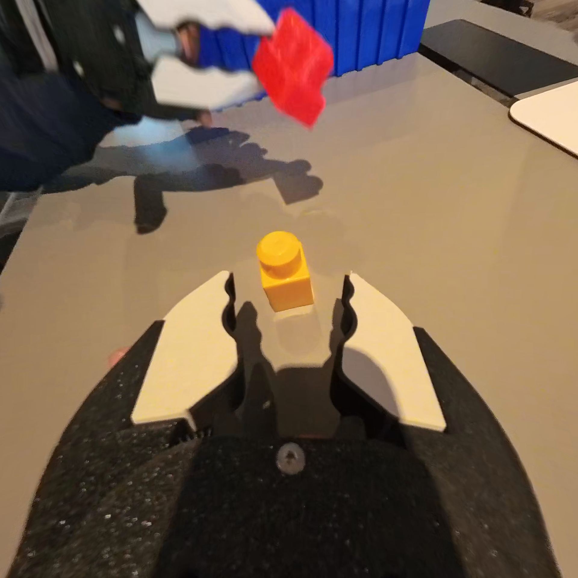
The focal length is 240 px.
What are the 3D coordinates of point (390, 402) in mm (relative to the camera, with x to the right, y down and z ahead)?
(28, 31, 65)

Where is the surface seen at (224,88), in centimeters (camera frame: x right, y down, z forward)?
(-4.9, -15.1, 18.3)

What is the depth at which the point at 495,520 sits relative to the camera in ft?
0.15

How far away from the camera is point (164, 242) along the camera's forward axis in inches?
9.67

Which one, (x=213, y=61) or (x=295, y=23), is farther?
(x=213, y=61)

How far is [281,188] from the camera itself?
26.1cm

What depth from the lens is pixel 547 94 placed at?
10.43 inches

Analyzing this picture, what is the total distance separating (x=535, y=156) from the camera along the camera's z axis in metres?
0.23

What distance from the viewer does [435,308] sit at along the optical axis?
170 mm

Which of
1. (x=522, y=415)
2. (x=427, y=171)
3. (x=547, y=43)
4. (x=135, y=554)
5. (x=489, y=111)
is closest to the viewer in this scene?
(x=135, y=554)

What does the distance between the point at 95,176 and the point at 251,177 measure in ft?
0.75

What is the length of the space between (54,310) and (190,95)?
222 mm

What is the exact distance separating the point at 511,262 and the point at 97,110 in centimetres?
38.9

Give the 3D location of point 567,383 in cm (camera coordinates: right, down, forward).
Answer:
(15.7, 5.3, 13.7)

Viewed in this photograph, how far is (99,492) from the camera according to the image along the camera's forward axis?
4.7 cm

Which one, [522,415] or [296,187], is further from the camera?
[296,187]

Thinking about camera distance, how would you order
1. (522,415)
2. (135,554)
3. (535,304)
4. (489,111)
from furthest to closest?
(489,111)
(535,304)
(522,415)
(135,554)

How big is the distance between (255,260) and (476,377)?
0.581 ft

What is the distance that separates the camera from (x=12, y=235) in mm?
325

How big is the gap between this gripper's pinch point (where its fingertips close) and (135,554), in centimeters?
12.0

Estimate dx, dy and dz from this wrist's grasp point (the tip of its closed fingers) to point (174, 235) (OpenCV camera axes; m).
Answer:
(-0.118, -0.047, 0.104)

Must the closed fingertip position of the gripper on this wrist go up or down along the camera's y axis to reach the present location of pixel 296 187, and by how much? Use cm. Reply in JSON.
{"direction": "up", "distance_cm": 10.0}

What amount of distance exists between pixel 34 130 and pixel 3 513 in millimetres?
319

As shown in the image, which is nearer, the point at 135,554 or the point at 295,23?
the point at 135,554

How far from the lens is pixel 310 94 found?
15.3cm

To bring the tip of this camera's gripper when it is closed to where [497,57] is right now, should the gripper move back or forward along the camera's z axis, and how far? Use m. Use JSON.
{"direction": "forward", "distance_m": 0.183}

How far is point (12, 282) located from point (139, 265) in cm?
14.2
